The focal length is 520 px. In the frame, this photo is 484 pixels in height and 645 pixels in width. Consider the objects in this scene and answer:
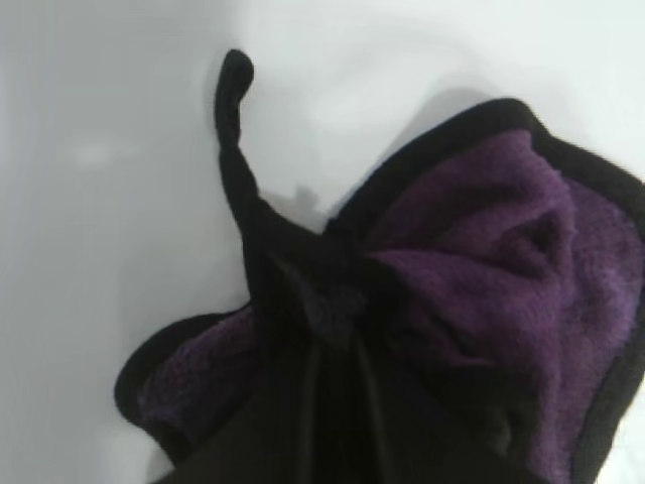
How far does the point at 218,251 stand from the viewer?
0.136m

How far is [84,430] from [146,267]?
4.7 cm

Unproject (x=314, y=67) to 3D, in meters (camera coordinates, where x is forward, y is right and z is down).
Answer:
(0.132, -0.003, -0.042)

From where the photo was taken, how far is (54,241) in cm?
13.6

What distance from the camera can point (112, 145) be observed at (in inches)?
5.25

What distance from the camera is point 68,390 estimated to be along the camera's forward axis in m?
0.139

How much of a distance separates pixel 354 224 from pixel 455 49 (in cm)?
5.1

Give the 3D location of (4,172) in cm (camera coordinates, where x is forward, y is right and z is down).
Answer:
(13.4, -8.3, -1.5)

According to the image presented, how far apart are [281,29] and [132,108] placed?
0.140ft

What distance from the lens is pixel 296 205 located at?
0.135m

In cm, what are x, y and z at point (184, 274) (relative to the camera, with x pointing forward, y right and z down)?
(13.6, -3.7, 1.2)

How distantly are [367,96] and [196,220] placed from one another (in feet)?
0.179

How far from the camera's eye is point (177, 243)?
0.136 metres

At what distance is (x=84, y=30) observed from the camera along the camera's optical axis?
5.17 inches

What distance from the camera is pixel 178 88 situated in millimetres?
132

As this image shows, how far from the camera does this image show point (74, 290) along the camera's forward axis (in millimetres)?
137

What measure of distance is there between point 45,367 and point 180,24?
3.78 inches

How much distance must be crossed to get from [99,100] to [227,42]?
0.036 meters
